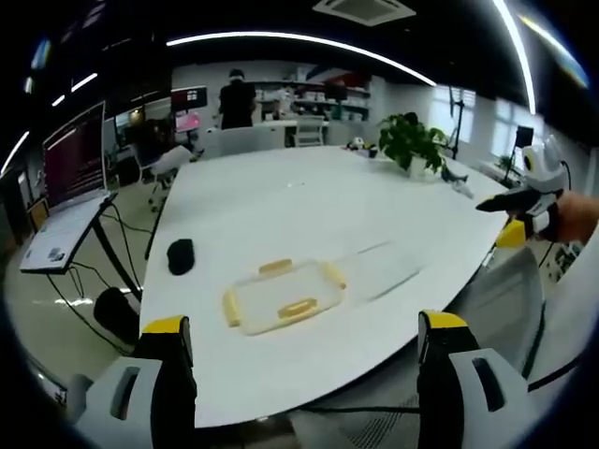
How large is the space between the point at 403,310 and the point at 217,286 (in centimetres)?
33.0

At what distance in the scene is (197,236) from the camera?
44.0 centimetres

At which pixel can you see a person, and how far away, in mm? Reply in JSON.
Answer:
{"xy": [237, 98], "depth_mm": 1999}

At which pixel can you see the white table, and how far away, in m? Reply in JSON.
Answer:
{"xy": [309, 201], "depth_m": 0.597}

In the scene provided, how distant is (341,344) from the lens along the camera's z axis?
246 mm

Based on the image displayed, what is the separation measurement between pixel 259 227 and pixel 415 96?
645.0cm

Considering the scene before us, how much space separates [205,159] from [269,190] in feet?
2.195

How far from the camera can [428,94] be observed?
3.942 meters

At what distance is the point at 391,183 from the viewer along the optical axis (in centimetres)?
77.1

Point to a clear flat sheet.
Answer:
[384,267]

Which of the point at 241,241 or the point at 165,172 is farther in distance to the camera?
the point at 165,172

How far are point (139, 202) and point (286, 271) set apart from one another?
3283 mm

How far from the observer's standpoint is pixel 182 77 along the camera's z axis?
120.89 inches

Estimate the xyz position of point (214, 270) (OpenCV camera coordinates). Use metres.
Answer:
(-0.175, 0.089, 0.353)

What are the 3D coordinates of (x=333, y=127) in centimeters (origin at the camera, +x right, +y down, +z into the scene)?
(40.4, -135.0, 250.5)

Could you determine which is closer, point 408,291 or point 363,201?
point 408,291

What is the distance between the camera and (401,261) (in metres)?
0.389

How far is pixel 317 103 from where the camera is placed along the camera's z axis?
443.4 centimetres

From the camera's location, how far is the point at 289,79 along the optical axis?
4110 mm

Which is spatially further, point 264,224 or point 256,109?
point 256,109
